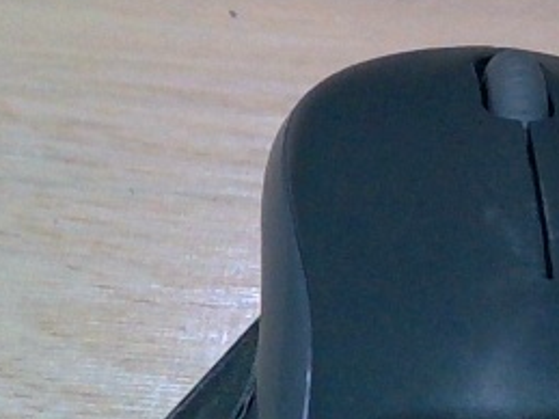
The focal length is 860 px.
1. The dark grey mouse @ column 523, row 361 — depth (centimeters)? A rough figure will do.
7 cm
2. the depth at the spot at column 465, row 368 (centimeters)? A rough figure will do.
8 cm
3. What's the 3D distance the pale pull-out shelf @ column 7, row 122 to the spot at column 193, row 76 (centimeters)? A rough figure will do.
3 cm
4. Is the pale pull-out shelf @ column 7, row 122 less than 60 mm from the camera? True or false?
false
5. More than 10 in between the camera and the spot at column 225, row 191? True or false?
false
